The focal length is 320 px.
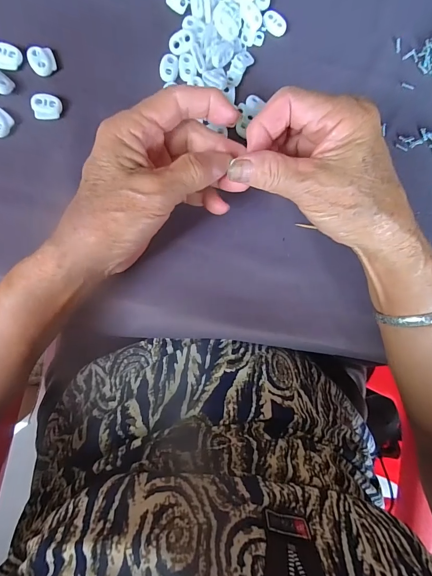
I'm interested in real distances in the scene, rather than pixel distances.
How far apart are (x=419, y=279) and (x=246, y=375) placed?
0.467 ft

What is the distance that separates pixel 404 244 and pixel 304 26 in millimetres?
229

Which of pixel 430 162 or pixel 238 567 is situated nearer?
pixel 238 567

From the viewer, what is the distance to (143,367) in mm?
267

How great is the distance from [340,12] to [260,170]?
22.3 centimetres

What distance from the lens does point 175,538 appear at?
14.8 centimetres

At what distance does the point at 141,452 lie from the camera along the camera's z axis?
0.708ft

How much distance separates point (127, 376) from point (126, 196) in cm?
15.6

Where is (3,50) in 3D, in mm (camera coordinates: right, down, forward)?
(-165, -184, 251)

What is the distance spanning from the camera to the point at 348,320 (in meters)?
0.286

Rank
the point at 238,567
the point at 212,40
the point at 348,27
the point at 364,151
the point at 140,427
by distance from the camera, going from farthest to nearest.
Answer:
the point at 348,27
the point at 212,40
the point at 140,427
the point at 364,151
the point at 238,567

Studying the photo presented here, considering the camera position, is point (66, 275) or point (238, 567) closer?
point (238, 567)

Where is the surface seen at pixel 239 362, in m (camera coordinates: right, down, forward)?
(0.019, 0.063, 0.267)

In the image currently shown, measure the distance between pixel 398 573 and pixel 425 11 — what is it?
1.496 feet

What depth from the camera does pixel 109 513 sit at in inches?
6.42

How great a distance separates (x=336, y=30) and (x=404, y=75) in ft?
0.253

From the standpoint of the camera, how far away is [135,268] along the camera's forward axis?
0.823 ft

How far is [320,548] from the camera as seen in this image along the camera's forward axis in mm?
170

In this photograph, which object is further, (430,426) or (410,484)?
(410,484)

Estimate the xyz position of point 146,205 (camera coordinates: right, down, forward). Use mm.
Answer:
(-40, -47, 184)

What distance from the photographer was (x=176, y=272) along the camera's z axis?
0.848 feet

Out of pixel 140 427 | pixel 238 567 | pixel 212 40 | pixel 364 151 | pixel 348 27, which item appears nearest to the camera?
pixel 238 567

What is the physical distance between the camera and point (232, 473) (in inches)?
7.96
